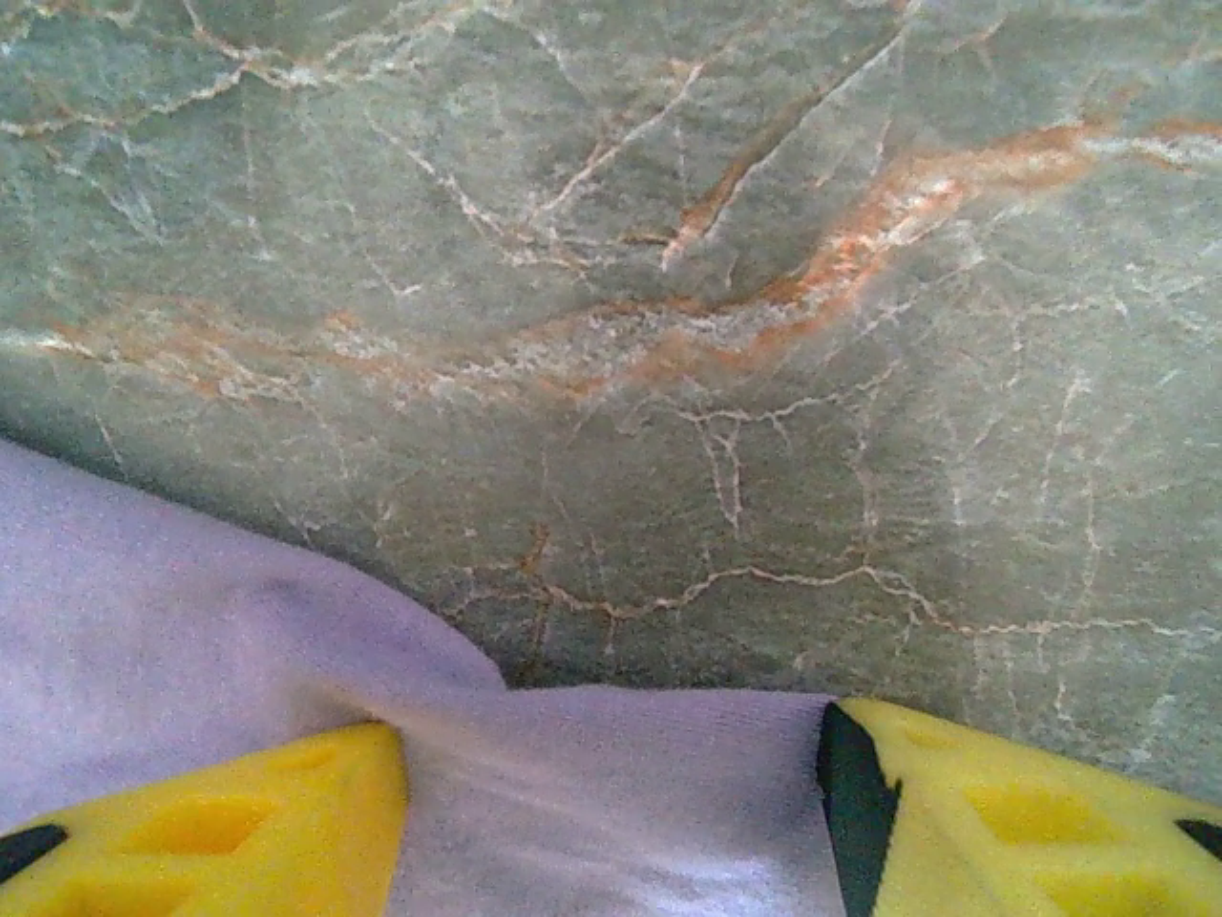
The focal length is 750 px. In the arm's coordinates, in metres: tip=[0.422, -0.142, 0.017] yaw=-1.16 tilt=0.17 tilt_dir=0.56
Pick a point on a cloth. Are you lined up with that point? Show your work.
Cloth: pixel (176, 640)
Spot straight below the gripper: (611, 738)
Error right in the image ≈ -0.051 m
Error up in the image ≈ 0.016 m
Image right, in the arm's axes = (cos(yaw), sin(yaw)) = (cos(-1.16), sin(-1.16)) = (0.399, -0.917)
Image up, in the arm's axes = (-sin(yaw), cos(yaw)) = (0.917, 0.399)
Move = error right × image right + error up × image up = -0.051 × (0.399, -0.917) + 0.016 × (0.917, 0.399) = (-0.006, 0.053) m
New position = tip + move = (0.422, -0.142) + (-0.006, 0.053) = (0.416, -0.089) m
Distance to move = √((-0.006)² + 0.053²) = 0.053 m
Lined up (within 0.02 m)? 0.053 ≥ 0.02, so no
